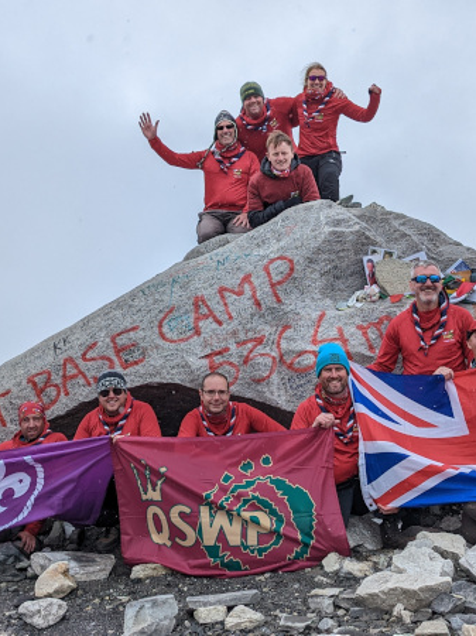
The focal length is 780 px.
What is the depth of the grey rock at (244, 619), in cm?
546.9
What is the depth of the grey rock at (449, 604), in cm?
523.0
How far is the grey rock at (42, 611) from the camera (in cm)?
598.4
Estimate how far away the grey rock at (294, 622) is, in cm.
537.1
